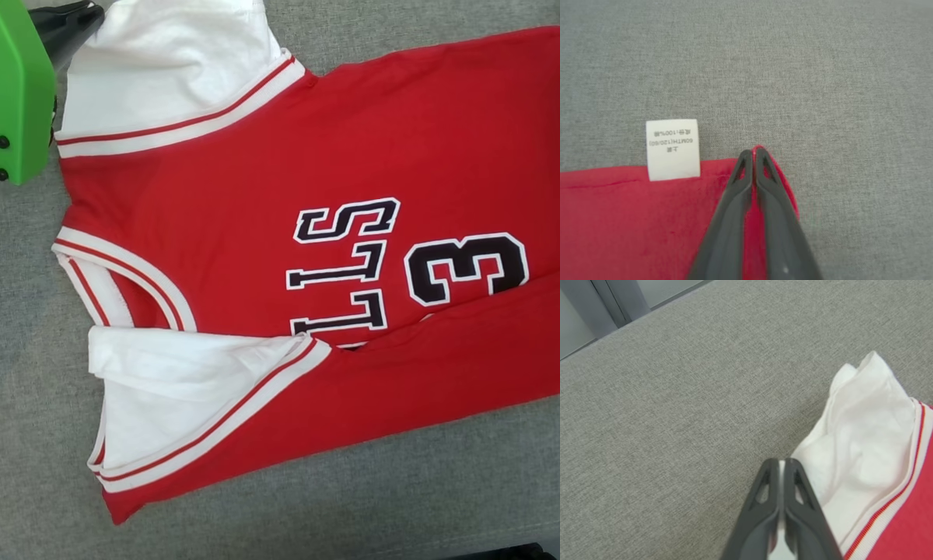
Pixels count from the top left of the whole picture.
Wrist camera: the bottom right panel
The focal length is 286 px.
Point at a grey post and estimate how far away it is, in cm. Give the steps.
Position in the image: (573, 290)
Opposite edges: (567, 297), (591, 283)
Apparent size = √((591 - 567)² + (297 - 283)²) = 28 px
Actual size ≈ 4.2 cm
Distance = focal length × actual size / apparent size = 286 × 4.2 / 28 = 42.9 cm
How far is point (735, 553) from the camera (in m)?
0.068
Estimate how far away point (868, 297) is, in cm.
23.4
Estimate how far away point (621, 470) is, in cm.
16.7
